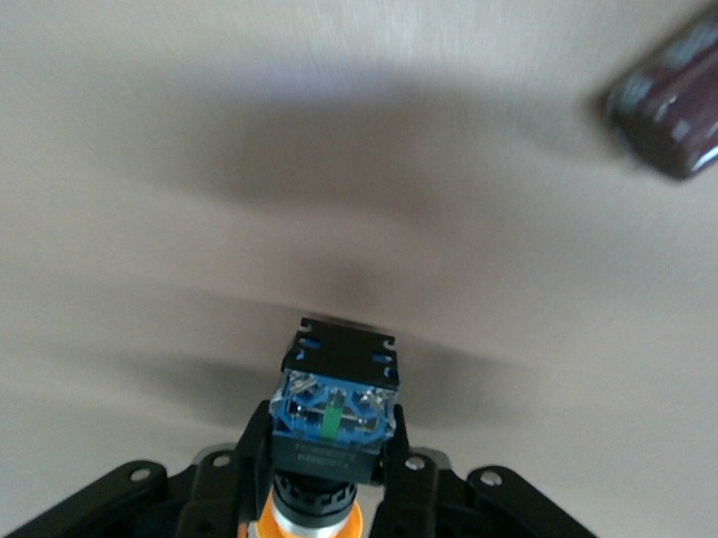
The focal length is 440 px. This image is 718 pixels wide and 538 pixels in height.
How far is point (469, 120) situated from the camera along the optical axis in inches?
4.94

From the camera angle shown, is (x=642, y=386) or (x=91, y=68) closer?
(x=91, y=68)

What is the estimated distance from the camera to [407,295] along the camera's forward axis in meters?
0.148

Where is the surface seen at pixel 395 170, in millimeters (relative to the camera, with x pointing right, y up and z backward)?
(10, 30, -132)

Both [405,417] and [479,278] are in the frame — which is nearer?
[479,278]

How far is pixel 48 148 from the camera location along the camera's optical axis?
0.439 feet

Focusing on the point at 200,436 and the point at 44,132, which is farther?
the point at 200,436

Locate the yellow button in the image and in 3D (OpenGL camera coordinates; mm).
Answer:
(331, 419), at (-9, -43, -126)

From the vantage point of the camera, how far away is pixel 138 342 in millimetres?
160

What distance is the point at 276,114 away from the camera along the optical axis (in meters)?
0.127

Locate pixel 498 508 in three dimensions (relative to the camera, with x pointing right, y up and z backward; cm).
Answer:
(3.1, -5.4, -9.8)

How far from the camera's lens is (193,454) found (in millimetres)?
181

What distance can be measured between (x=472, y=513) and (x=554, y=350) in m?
0.072

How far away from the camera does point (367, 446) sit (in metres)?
0.127

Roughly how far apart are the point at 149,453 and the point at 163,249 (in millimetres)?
94

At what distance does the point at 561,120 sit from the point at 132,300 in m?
0.152

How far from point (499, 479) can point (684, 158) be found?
9.1cm

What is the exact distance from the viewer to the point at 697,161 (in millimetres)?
104
